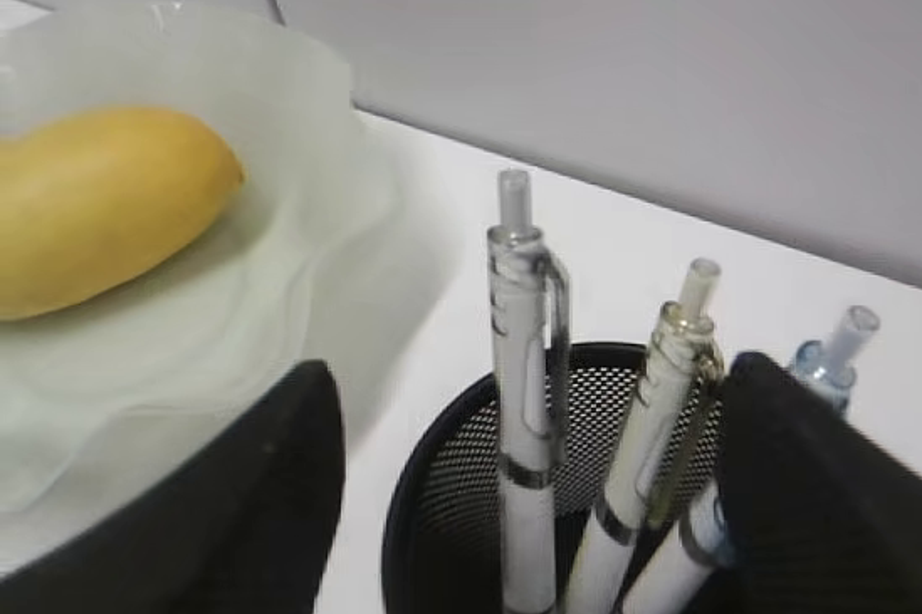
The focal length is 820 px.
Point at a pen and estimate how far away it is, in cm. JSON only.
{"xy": [528, 274], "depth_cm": 14.0}
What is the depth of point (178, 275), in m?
0.305
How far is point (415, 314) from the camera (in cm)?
29.1
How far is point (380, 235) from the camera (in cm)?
31.2
